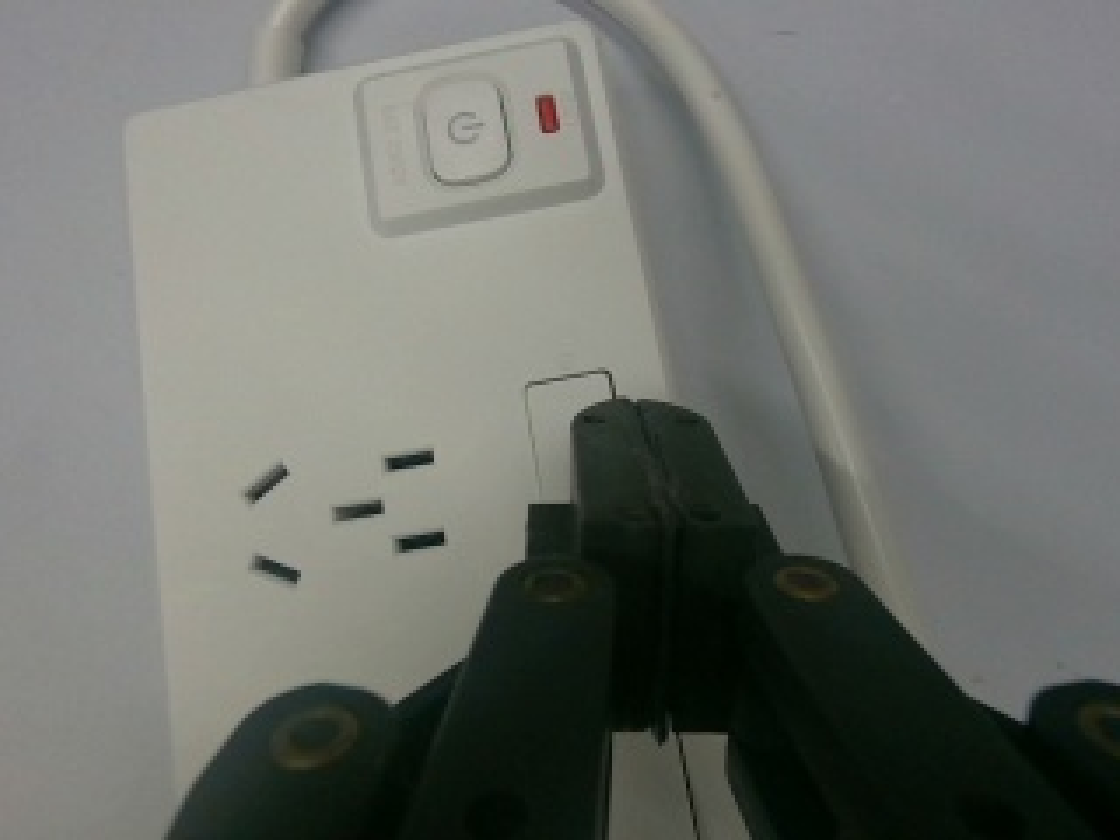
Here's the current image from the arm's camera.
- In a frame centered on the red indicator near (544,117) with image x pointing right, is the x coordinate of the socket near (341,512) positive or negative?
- Negative
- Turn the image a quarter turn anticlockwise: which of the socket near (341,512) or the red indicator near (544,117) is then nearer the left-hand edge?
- The red indicator
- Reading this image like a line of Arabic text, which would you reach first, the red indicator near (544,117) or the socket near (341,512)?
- The red indicator
